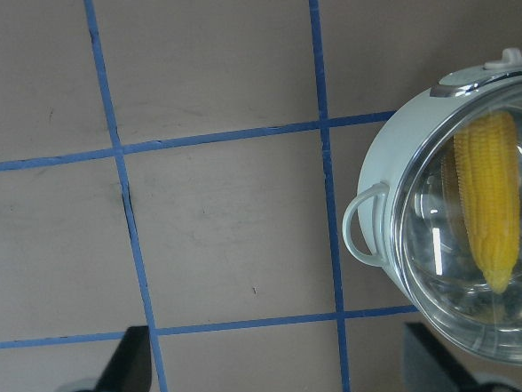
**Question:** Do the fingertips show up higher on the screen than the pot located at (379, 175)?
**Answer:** no

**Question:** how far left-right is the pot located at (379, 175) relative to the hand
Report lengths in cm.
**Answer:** 11.6 right

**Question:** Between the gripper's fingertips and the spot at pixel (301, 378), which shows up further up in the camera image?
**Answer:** the gripper's fingertips

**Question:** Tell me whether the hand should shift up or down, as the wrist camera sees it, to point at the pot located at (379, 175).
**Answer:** up

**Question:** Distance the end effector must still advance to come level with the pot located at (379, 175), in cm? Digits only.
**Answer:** 22.5

